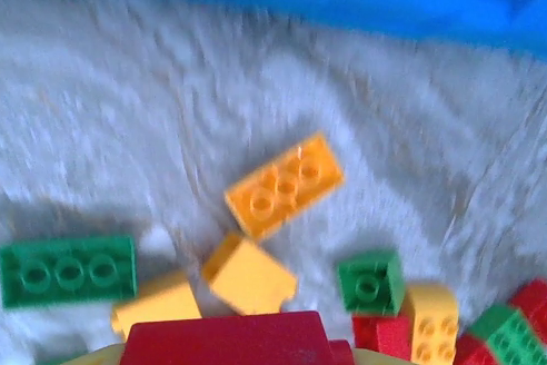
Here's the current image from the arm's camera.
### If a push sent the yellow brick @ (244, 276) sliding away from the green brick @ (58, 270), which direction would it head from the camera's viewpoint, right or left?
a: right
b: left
a

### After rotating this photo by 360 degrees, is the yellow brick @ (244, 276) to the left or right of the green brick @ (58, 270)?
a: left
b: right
b

